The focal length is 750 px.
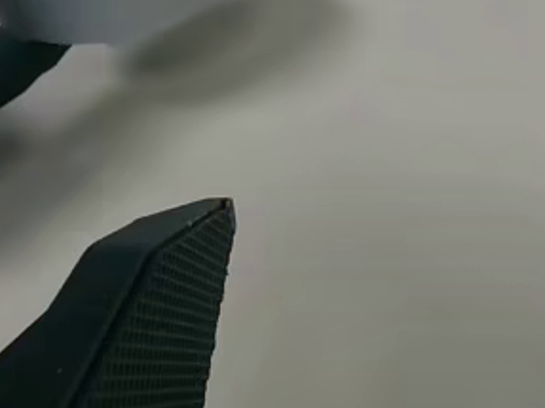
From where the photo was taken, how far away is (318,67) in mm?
310

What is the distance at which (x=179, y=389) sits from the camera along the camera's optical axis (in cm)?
8.5

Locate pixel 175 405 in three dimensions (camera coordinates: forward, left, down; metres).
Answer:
(0.084, 0.010, 0.021)

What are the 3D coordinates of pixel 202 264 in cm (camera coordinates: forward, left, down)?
(9.4, 0.8, 0.7)

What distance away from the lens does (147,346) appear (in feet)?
0.249

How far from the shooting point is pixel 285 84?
1.005 feet

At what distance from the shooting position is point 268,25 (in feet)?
1.135

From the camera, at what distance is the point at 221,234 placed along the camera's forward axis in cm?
10.2

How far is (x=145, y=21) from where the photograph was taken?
264mm

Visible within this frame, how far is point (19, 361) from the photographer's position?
6.8 centimetres

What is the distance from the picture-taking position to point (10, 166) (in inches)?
12.41

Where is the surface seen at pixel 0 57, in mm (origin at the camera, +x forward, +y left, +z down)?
(275, 93, -51)
